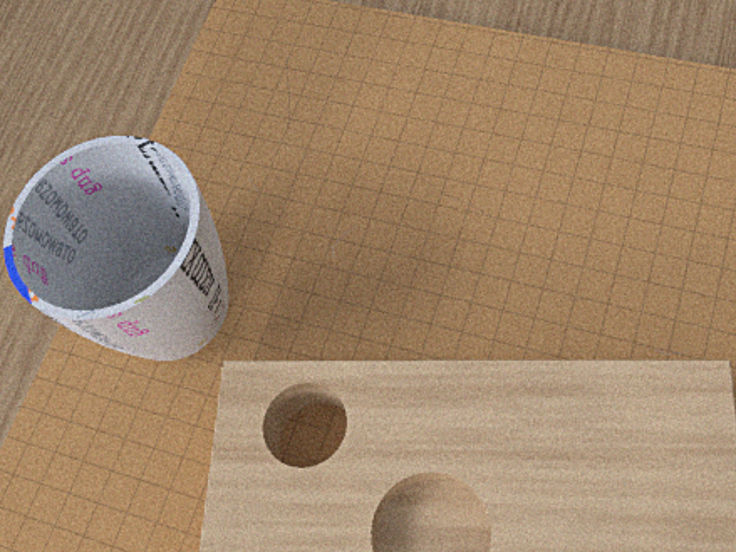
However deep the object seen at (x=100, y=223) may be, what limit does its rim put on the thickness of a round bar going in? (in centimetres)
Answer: 6.7
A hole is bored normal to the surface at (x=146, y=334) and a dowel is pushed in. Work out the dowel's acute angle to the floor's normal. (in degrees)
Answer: 83
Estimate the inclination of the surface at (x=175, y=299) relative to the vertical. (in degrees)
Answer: 4
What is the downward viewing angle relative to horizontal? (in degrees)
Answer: 64
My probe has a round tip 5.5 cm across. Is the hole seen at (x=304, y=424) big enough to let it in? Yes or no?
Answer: No.
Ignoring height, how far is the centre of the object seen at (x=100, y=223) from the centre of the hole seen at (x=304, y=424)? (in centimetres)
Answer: 8.9
